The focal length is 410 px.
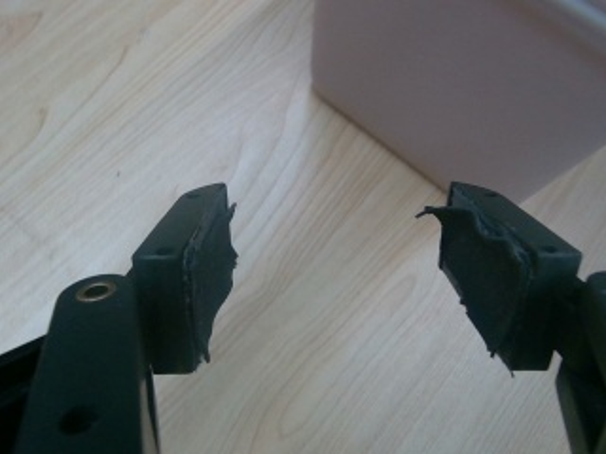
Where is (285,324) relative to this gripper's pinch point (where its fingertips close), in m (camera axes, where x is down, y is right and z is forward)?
(0.054, -0.016, 0.102)

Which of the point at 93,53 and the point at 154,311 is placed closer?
the point at 154,311

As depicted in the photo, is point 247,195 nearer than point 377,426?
No

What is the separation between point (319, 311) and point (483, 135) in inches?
4.58

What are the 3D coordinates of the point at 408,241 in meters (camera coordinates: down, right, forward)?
(0.008, 0.059, 0.228)

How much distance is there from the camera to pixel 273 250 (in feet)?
0.730

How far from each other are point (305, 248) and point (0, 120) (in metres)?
0.194

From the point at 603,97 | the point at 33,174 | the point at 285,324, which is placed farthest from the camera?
the point at 33,174

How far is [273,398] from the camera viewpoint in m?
0.198

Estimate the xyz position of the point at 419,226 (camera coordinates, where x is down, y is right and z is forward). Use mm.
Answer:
(-1, 66, 231)

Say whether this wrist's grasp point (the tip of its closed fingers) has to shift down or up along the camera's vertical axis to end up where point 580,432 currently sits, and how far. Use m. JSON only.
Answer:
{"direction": "down", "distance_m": 0.038}

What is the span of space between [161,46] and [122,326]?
0.248 metres

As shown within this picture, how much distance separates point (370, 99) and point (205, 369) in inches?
6.42

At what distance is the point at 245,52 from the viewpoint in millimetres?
267

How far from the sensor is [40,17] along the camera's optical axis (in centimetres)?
26.9

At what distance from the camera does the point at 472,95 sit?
17.2cm

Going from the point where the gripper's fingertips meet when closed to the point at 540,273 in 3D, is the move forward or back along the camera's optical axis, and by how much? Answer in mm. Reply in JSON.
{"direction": "back", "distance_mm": 33}

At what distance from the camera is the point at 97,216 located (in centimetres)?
22.4

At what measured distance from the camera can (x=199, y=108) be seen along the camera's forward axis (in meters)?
0.251

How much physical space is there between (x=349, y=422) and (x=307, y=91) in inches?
7.51

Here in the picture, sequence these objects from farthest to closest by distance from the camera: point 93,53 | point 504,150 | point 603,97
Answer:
point 93,53 > point 504,150 > point 603,97

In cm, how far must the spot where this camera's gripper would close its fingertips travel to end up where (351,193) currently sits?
13.1

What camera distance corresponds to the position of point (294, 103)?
10.06 inches

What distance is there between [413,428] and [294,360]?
66 mm

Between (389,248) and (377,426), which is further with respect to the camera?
(389,248)

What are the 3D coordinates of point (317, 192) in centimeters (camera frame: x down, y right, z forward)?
(-2.0, 0.8, 23.6)

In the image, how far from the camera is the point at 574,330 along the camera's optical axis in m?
0.073
